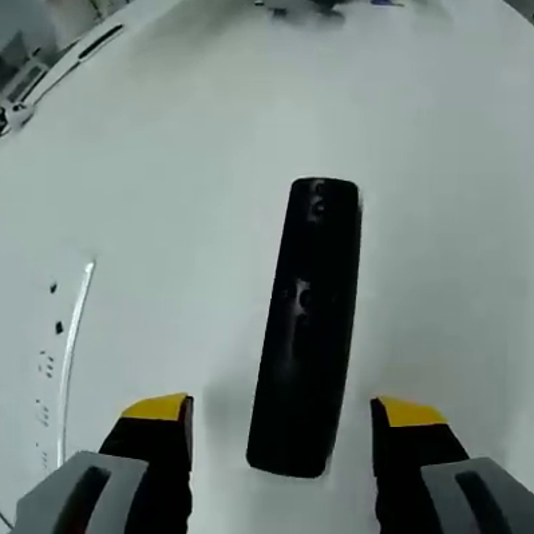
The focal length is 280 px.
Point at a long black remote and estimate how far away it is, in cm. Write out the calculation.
Pixel: (312, 308)
Edge pixels: (268, 320), (350, 334)
Span in pixels = sqrt((350 - 268)^2 + (334 - 320)^2) = 83 px
Real span ≈ 4.2 cm
Depth = focal length * real span / span in pixels = 280 * 4.2 / 83 = 14.2 cm
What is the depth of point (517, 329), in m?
0.129
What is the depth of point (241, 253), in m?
0.170
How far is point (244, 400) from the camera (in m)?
0.140
